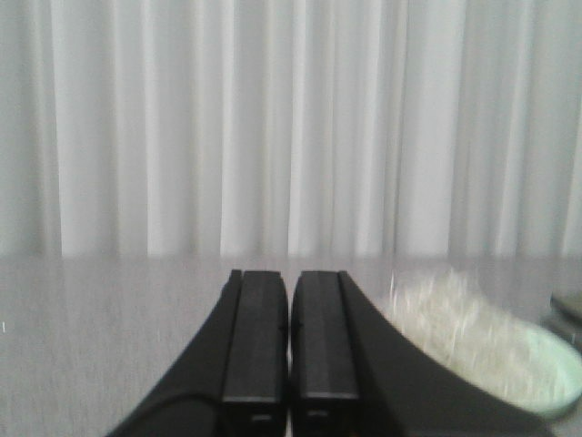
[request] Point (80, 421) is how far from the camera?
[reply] about 35.4 cm
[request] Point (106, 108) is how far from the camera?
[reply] about 79.3 cm
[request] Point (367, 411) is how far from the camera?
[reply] about 7.2 cm
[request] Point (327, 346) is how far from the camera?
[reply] about 8.7 cm
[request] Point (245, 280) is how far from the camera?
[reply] about 10.8 cm
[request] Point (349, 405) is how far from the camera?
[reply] about 7.5 cm
